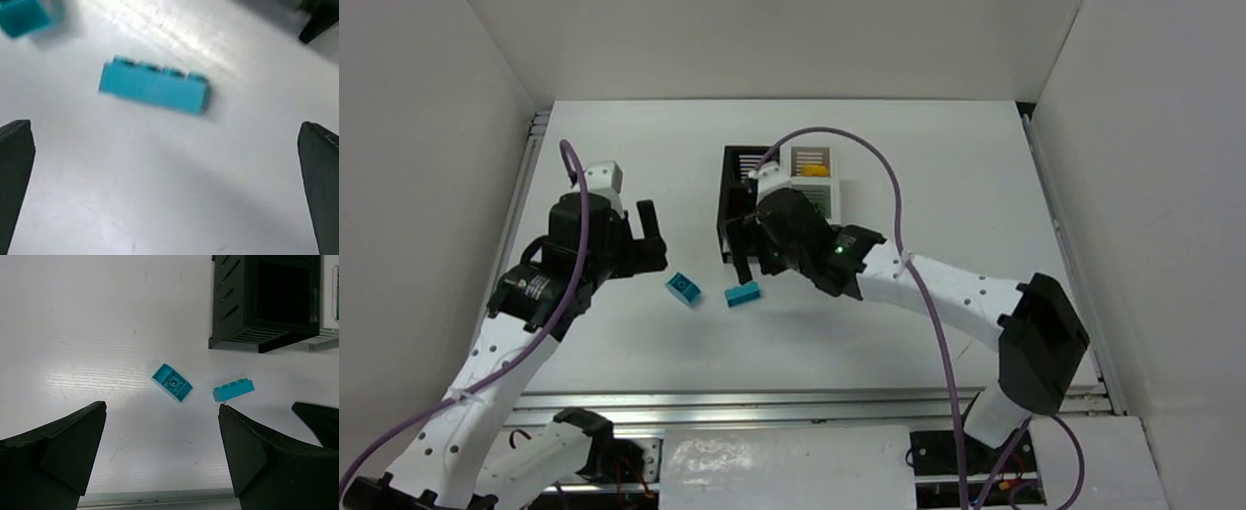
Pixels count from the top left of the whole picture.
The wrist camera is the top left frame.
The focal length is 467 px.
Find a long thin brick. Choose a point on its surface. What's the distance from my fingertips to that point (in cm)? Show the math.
Where the fingertips would meet: at (164, 133), depth ≈ 14.9 cm
Long thin brick: at (154, 86), depth ≈ 28.1 cm
Forward = object depth - fingertip depth = 28.1 - 14.9 = 13.2 cm
Right of the fingertips ≈ -1.1 cm
Down from the fingertips ≈ -1.2 cm
Distance = √(forward² + right² + down²) = √(13.2² + (-1.1)² + (-1.2)²) = 13.3 cm
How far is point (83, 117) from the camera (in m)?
0.317
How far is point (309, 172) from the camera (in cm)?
13.7
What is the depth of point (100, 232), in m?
0.312
